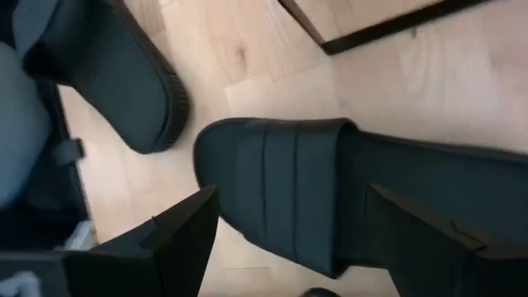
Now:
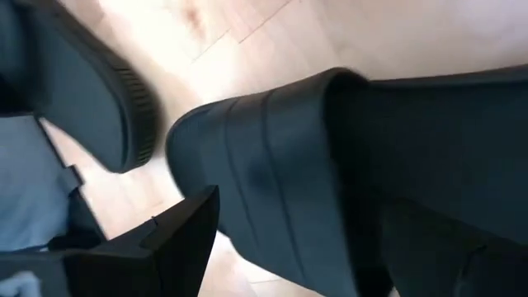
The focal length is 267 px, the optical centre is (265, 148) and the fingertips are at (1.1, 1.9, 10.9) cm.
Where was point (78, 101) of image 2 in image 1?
[122, 87]
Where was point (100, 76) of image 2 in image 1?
[154, 74]
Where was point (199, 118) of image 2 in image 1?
[235, 126]
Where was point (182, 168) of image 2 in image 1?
[205, 161]
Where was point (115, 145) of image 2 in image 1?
[149, 130]
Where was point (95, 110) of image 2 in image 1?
[138, 98]
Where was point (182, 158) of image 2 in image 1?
[209, 153]
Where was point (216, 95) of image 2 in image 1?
[244, 112]
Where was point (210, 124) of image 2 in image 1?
[251, 132]
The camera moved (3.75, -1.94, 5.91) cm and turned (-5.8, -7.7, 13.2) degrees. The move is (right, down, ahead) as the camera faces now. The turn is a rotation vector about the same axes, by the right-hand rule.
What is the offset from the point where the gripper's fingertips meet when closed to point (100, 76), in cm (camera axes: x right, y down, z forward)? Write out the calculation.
Same point in image 1: (154, 74)
Lens distortion: small
With the camera's turn undone = (154, 74) rotated by (5.8, 7.7, -13.2) degrees = (175, 72)
Parallax in x = 175 − 100 = 75 px
Pixels from centre = 175 − 265 = -90 px
Depth = (focal length × move right − pixels from centre × move ahead) ÷ parallax = (267 × 3.75 − (-90) × 5.91) ÷ 75 = (1001.25 − (-531.9)) ÷ 75 = 1533.15 ÷ 75 = 20.4 cm
Right of the camera ≈ -12.8 cm
Down from the camera ≈ -5.6 cm
Offset = (right, down, depth) − fingertips = (-12.8, -5.6, 20.4) − (1.1, 1.9, 10.9) = (-13.9, -7.5, 9.5) cm
Between the fingers? no
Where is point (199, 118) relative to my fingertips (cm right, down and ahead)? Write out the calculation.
Same point in image 1: (235, 126)
Lens distortion: small
With the camera's turn undone = (235, 126) rotated by (5.8, 7.7, -13.2) degrees = (263, 102)
Parallax in x = 263 − 199 = 64 px
Pixels from centre = 263 − 265 = -2 px
Depth = (focal length × move right − pixels from centre × move ahead) ÷ parallax = (267 × 3.75 − (-2) × 5.91) ÷ 64 = (1001.25 − (-11.82)) ÷ 64 = 1013.07 ÷ 64 = 15.8 cm
Right of the camera = (x − centre x) × depth ÷ focal length = (199 − 265) × 15.8 ÷ 267 = -3.9 cm
Down from the camera = (y − centre y) × depth ÷ focal length = (118 − 148) × 15.8 ÷ 267 = -1.8 cm
Offset = (right, down, depth) − fingertips = (-3.9, -1.8, 15.8) − (1.1, 1.9, 10.9) = (-5.0, -3.7, 4.9) cm
Between the fingers? no
